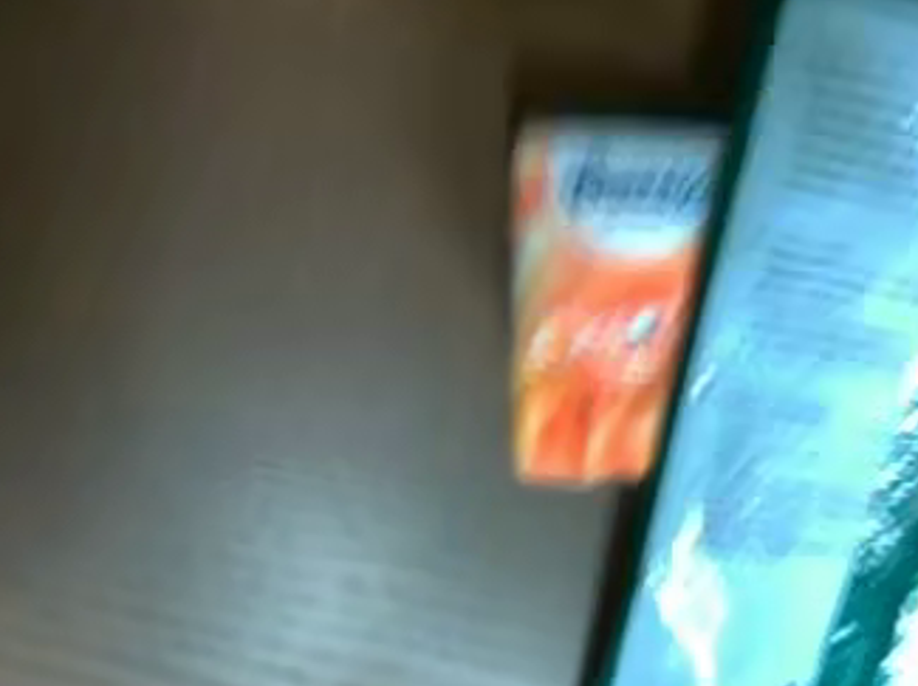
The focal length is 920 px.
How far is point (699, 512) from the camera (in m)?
0.208
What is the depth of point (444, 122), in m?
0.214
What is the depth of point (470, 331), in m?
0.225
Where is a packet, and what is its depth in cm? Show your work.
Pixel: (614, 179)
Edges: (617, 122), (617, 481)
Size in pixels = 481 − 122 = 359 px
True size ≈ 7.7 cm
Depth = focal length × true size / size in pixels = 920 × 7.7 / 359 = 19.7 cm
